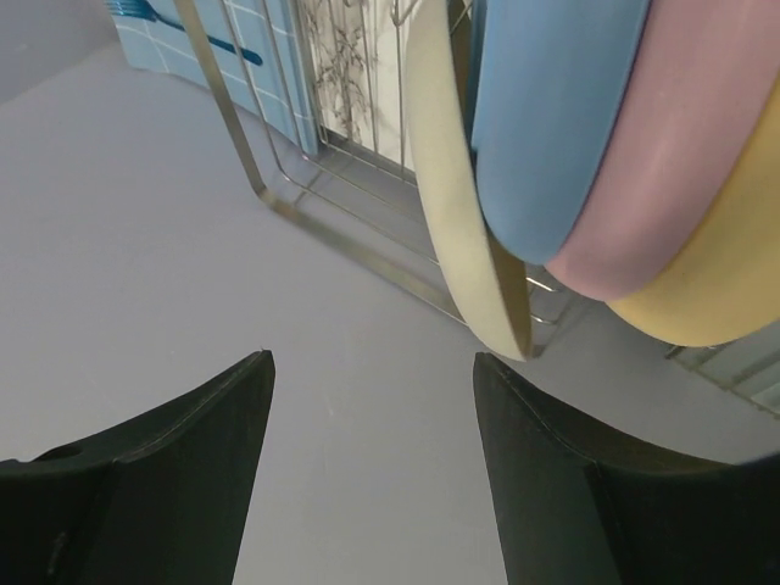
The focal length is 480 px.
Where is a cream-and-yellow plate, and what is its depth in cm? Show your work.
Position in the image: (485, 279)
Edge pixels: (411, 24), (508, 357)
Apparent size = √((508 - 411)² + (357 - 24)²) = 347 px
Real size ≈ 15.3 cm
Depth = focal length × real size / apparent size = 480 × 15.3 / 347 = 21.2 cm
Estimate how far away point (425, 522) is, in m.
0.33
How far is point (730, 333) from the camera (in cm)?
12.9
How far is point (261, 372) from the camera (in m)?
0.13
